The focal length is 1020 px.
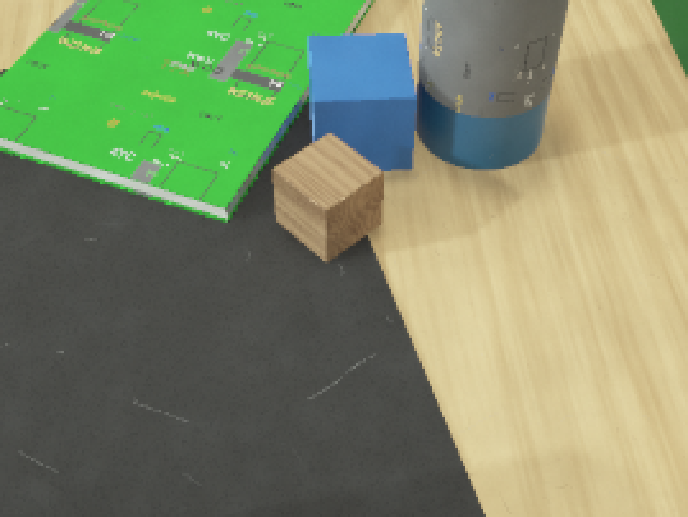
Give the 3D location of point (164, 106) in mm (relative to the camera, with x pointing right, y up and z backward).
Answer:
(-102, 87, -595)

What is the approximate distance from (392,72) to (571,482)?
0.770 feet

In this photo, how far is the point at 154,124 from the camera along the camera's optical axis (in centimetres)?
58.5

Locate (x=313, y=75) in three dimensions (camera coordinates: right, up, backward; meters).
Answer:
(-0.016, 0.097, -0.547)

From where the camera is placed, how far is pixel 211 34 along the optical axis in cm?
63.7

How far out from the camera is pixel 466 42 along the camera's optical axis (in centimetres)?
51.7

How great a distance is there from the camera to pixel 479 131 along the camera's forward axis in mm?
558

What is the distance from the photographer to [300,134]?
1.959 feet

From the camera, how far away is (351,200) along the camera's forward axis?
515mm

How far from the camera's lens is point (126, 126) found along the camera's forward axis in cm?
58.4

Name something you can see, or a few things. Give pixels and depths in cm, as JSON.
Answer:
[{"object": "book", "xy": [180, 60], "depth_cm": 62.1}, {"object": "block", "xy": [364, 95], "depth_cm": 53.7}, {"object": "cube", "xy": [328, 195], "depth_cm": 51.0}]

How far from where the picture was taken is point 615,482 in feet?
1.486
